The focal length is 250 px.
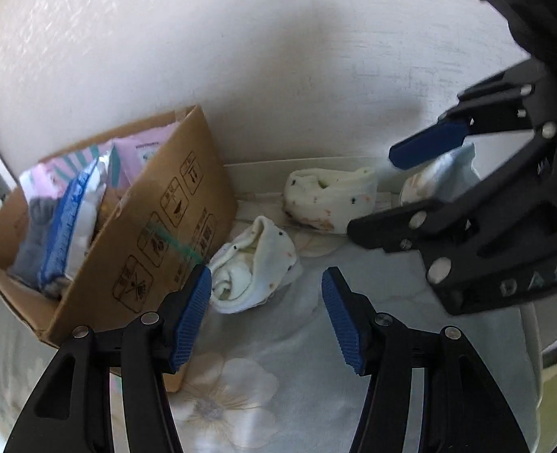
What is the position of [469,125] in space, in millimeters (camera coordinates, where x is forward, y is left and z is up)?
(93, -100, 49)

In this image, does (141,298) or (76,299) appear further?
(141,298)

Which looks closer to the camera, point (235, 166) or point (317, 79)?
point (317, 79)

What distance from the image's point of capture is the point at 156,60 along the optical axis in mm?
149

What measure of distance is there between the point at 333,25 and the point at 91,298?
0.180 metres

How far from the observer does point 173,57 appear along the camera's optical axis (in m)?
0.144

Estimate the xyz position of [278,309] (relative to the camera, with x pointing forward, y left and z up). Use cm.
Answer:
(15.1, 0.0, -5.2)

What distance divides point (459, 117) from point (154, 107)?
0.765 feet

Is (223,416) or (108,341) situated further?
(223,416)

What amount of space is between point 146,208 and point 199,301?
1.97 inches

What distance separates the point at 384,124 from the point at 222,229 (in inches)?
5.47

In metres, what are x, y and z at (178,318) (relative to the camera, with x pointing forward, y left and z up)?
(0.077, 0.034, -0.032)

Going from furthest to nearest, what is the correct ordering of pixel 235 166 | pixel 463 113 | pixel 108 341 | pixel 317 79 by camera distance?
pixel 235 166, pixel 317 79, pixel 463 113, pixel 108 341

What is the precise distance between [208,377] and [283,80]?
0.192m

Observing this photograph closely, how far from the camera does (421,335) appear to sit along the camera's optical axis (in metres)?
0.069

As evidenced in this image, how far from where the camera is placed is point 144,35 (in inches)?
5.16

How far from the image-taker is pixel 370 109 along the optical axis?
13.9 cm

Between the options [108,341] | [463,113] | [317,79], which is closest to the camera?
[108,341]

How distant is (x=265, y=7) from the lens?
104 mm

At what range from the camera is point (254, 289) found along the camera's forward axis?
0.432 ft

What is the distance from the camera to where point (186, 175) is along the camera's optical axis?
138 mm

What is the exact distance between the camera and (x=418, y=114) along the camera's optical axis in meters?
0.130

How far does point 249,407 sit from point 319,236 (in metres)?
0.126
